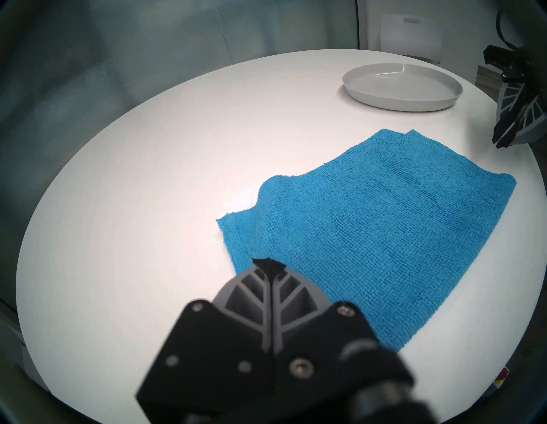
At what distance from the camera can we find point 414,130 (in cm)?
21.9

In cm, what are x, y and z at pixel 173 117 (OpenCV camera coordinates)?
(-20.5, -19.4, 41.0)

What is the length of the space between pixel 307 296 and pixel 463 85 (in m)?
0.466

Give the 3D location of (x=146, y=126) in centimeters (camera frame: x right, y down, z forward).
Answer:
(-27.0, -18.1, 41.5)

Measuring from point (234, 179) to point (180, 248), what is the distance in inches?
3.54

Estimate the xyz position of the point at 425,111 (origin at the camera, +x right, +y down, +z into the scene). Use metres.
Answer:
(0.201, -0.130, 0.242)

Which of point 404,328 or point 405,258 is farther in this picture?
point 405,258

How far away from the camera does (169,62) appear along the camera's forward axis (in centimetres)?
68.1

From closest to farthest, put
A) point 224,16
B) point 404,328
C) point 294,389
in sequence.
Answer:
point 294,389
point 404,328
point 224,16

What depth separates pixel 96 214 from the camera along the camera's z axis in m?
0.235

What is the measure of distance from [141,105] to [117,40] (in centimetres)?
25.2

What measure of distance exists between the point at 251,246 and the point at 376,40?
2038mm

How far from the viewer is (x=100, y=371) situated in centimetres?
11.0

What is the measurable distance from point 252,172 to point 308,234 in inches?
4.07

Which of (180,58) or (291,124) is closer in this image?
(291,124)

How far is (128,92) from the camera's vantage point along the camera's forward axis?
0.629 meters

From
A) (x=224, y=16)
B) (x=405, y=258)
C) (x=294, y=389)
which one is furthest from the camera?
(x=224, y=16)

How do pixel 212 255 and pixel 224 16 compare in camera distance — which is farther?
pixel 224 16

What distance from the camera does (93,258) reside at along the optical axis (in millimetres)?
184

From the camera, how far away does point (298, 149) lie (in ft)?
0.773

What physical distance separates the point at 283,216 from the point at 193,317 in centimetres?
10.0

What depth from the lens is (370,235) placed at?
141 mm

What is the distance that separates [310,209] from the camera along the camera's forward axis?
16.7 cm
